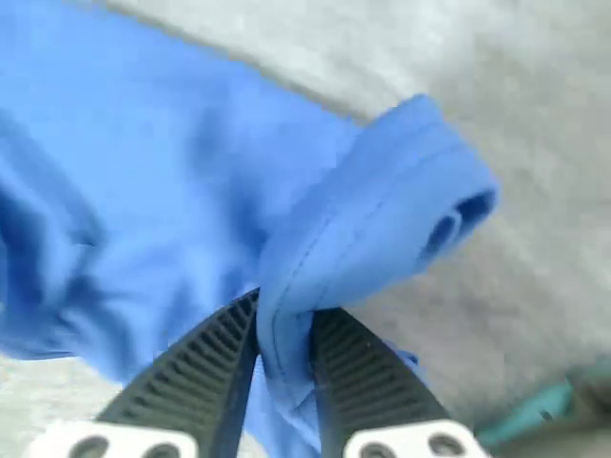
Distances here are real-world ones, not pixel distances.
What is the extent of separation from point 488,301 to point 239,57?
0.476 ft

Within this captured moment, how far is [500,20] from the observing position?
6.05 inches

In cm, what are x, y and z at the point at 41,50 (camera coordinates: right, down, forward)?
(-9.5, -6.3, 15.0)

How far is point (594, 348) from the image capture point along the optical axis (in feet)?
0.658

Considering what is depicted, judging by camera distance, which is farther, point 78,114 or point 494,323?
point 494,323

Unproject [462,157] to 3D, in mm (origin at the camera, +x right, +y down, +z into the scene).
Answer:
(37, -18, 108)

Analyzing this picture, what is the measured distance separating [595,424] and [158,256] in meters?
0.193

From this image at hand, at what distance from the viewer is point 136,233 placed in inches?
6.55

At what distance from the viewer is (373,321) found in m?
0.194

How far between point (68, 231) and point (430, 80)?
149 millimetres

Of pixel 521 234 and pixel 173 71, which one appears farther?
pixel 521 234

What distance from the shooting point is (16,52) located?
150 millimetres

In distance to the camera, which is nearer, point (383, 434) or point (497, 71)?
point (383, 434)

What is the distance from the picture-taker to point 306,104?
154 mm

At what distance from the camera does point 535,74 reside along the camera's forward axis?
16.0 centimetres

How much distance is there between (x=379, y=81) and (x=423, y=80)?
0.016 metres

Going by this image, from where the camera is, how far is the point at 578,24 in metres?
0.154

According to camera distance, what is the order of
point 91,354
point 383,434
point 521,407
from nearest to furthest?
1. point 383,434
2. point 91,354
3. point 521,407

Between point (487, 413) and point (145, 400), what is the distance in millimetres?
183

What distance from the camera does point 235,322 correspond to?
11.4 centimetres

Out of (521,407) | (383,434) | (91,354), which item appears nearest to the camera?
(383,434)

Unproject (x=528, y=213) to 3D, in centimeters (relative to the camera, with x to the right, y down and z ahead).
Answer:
(8.8, -0.7, 17.8)
